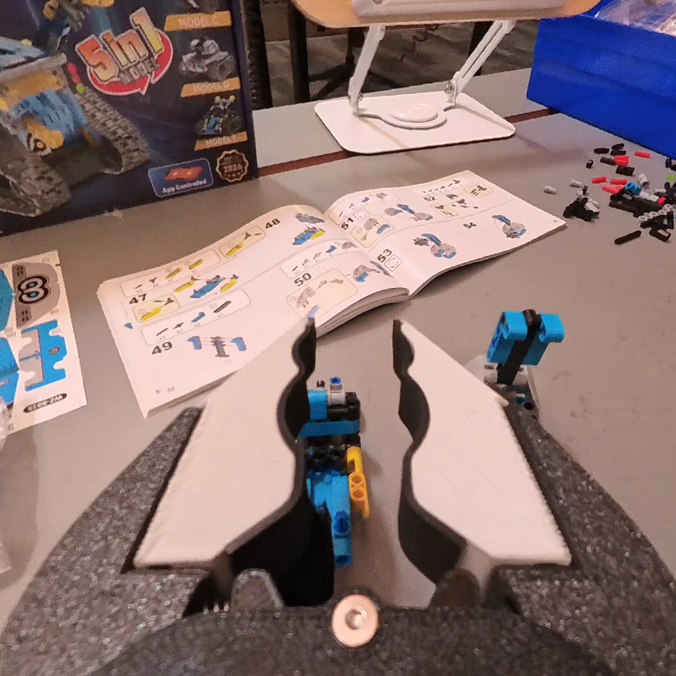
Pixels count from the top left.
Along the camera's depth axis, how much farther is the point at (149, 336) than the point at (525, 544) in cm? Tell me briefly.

Just about 20.3 centimeters.

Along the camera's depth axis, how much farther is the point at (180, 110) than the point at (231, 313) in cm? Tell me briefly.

Just about 6.7 centimeters.

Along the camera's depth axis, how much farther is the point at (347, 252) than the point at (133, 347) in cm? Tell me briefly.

Just about 4.1 centimeters.

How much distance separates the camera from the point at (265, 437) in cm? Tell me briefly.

Maybe 8.5 centimeters.

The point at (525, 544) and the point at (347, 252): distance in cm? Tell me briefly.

Just about 25.7 centimeters.

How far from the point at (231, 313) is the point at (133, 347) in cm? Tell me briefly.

Estimated: 6.3 centimeters.

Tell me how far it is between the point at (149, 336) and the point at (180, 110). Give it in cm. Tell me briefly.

Close to 19.9 centimeters.

